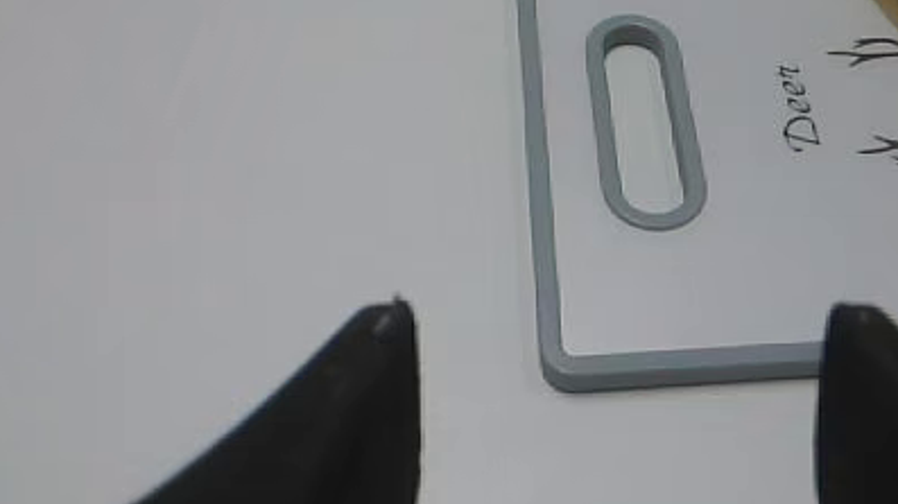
the board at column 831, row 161 L/R of the jaws	Right
the board along-axis offset from fingertips	30.1 cm
